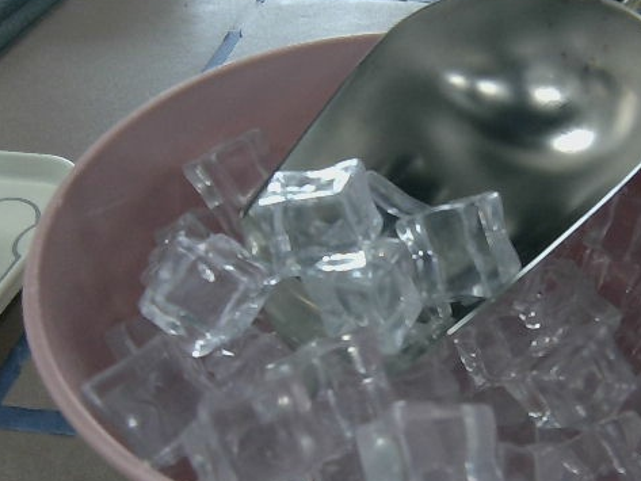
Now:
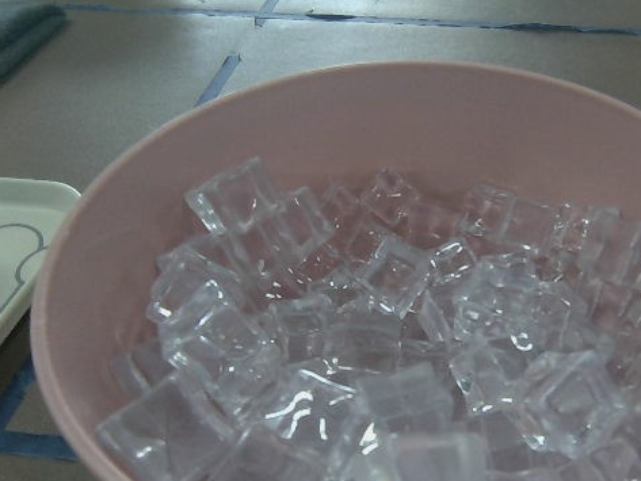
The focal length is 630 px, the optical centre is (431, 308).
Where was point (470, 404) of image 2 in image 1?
[474, 380]
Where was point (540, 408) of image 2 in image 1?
[546, 383]
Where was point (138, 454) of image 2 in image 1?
[131, 421]
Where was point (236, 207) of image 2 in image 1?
[235, 179]
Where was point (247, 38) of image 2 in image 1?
[248, 14]
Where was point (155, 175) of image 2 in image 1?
[153, 144]
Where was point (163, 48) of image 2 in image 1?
[163, 23]
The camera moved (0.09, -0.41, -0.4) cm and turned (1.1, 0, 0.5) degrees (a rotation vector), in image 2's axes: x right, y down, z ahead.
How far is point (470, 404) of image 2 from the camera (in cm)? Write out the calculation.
Match in image 1: (474, 380)
Lens distortion: small
Corrected for the turn = (474, 380) rotated by (-1.1, 0, -0.5) degrees = (475, 392)
Parallax in y = 392 - 404 = -12 px
Pixels from centre = 392 - 308 = 84 px
Depth = (focal length * move down - pixels from centre * move ahead) / parallax = (630 * (-0.41) - 84 * (-0.4)) / (-12) = (-258.3 - (-33.6)) / (-12) = -224.7 / (-12) = 18.7 cm
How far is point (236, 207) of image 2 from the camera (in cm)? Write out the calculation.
Match in image 1: (235, 179)
Lens distortion: small
Corrected for the turn = (235, 179) rotated by (-1.1, 0, -0.5) degrees = (235, 193)
Parallax in y = 193 - 207 = -14 px
Pixels from centre = 193 - 308 = -115 px
Depth = (focal length * move down - pixels from centre * move ahead) / parallax = (630 * (-0.41) - (-115) * (-0.4)) / (-14) = (-258.3 - 46) / (-14) = -304.3 / (-14) = 21.7 cm
